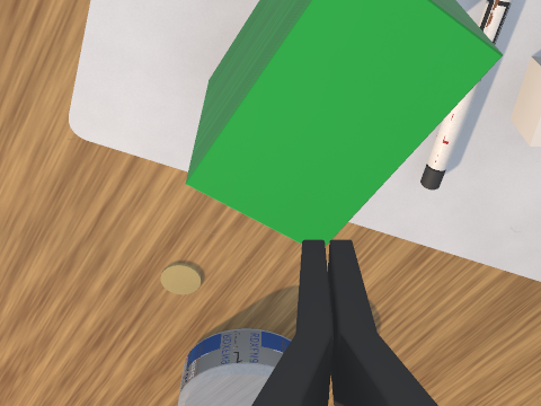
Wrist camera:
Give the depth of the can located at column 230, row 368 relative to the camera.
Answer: 0.335 m.
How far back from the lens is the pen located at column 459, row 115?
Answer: 0.261 m.
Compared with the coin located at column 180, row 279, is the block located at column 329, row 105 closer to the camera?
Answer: Yes.
